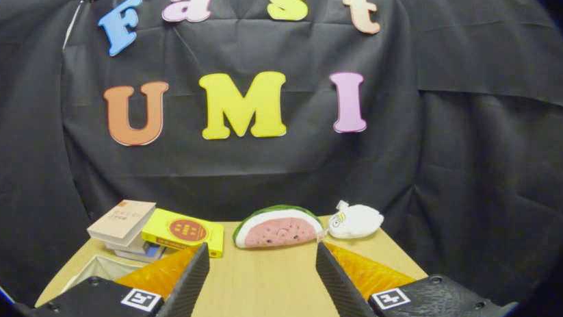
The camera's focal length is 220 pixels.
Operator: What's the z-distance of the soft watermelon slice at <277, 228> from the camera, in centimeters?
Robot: approx. 67.7 cm
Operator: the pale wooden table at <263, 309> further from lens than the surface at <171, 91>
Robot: no
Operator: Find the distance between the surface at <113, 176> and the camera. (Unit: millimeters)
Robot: approx. 823 mm
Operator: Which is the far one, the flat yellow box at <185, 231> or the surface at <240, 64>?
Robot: the surface at <240, 64>
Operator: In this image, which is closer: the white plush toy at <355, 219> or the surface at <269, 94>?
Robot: the white plush toy at <355, 219>
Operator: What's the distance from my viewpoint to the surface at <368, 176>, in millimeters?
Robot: approx. 1052 mm
